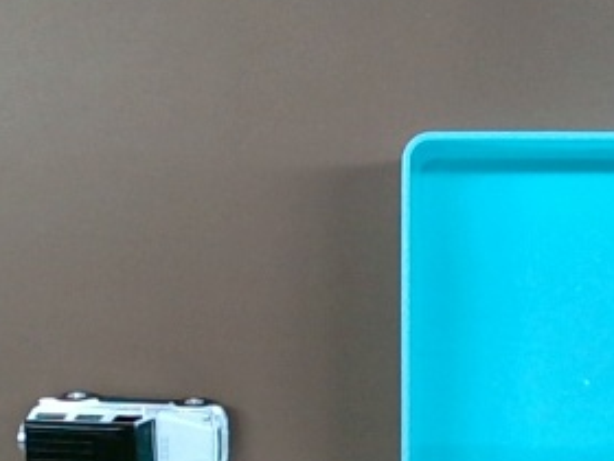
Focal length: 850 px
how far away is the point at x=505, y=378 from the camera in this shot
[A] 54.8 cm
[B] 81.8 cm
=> A
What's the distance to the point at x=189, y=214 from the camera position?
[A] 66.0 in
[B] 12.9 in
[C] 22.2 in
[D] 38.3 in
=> C
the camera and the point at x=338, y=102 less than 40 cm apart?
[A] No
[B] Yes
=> A
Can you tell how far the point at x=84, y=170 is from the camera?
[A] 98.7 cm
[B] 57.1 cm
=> B
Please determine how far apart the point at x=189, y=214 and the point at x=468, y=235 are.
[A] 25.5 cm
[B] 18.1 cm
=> B
